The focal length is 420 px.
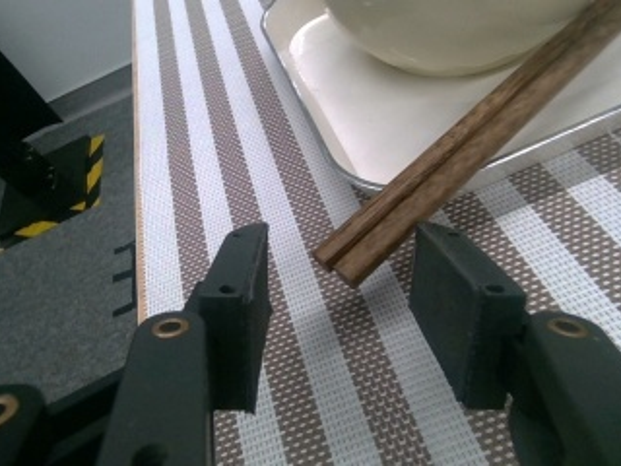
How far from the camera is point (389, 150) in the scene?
0.152 metres

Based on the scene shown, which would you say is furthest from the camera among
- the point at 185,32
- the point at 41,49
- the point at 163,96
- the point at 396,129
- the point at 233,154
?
the point at 41,49

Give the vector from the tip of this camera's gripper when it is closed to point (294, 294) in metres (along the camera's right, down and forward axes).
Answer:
(-0.011, 0.012, 0.019)

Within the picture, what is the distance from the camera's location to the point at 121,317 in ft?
3.000

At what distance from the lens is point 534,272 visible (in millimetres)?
116

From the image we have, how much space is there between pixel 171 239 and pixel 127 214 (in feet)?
3.384

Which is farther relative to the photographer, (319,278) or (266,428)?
(319,278)

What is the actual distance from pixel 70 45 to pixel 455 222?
4.840ft

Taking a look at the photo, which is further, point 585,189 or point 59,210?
point 59,210

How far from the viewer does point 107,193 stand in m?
1.167

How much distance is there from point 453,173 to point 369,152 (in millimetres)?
55

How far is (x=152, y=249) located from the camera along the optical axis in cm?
16.0

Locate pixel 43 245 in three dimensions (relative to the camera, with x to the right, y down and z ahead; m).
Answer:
(-0.725, 0.034, 1.116)

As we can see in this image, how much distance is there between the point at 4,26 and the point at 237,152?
1.389 metres

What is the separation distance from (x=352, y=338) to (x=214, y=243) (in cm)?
6.3

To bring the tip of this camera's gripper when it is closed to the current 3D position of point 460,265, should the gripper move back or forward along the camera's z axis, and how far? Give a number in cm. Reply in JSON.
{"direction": "back", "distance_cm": 3.7}

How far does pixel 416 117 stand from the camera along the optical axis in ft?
0.514

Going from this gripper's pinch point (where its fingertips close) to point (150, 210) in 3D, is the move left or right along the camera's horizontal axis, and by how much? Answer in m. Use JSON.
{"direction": "left", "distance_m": 0.073}

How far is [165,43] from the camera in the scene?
25.5cm

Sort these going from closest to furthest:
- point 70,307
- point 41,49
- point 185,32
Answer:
point 185,32 < point 70,307 < point 41,49

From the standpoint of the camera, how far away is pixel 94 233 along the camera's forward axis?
3.567 ft

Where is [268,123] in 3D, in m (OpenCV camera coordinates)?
(-0.018, -0.048, 0.184)

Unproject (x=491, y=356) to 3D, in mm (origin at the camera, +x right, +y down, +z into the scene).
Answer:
(30, 21, 71)

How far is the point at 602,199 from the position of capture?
123 mm

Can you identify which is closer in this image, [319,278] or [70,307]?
[319,278]

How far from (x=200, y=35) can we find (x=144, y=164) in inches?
4.04

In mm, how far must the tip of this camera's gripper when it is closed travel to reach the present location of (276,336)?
31
